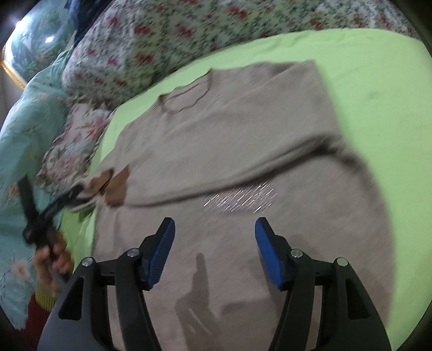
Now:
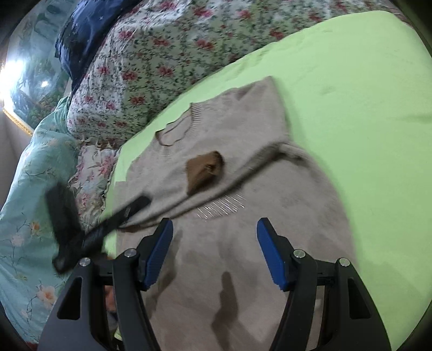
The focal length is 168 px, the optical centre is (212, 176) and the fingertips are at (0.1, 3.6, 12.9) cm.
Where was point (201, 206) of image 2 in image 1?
[213, 194]
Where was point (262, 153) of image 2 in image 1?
[303, 144]
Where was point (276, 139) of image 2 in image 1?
[322, 132]
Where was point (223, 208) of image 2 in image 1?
[243, 202]
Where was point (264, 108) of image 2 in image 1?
[305, 92]
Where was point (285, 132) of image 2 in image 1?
[333, 126]
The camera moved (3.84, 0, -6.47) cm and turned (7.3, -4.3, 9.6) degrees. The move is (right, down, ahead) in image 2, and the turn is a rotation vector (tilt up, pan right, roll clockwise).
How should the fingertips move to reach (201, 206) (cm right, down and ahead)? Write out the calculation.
Same point in image 1: (213, 194)
Lens distortion: small
Without the rotation = (213, 194) rotated by (-7.3, 4.3, -9.6) degrees = (231, 215)
Disparity in x = 231 - 201 = 30 px
Pixels from centre = 231 - 212 = 19 px
Depth = (focal length * move right - pixels from centre * move ahead) / disparity = (168 * 3.84 - 19 * (-6.47)) / 30 = (645.12 - (-122.93)) / 30 = 768.05 / 30 = 25.6 cm
Right of the camera = (x - centre x) * depth / focal length = (201 - 212) * 25.6 / 168 = -1.7 cm
Down from the camera = (y - centre y) * depth / focal length = (206 - 176) * 25.6 / 168 = 4.6 cm
Offset = (right, down, depth) - fingertips = (-1.7, 4.6, 25.6) - (0.1, 3.6, 12.9) = (-1.8, 1.0, 12.7) cm
Between the fingers? no
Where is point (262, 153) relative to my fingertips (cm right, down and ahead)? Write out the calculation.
Same point in image 1: (303, 144)
Lens distortion: too large to triangulate
Depth ~ 21.7 cm
Right of the camera ~ 6.7 cm
Down from the camera ~ -3.2 cm
Offset = (right, down, depth) - fingertips = (6.7, -3.2, 21.7) - (0.1, 3.6, 12.9) = (6.6, -6.8, 8.8) cm
Between the fingers? no
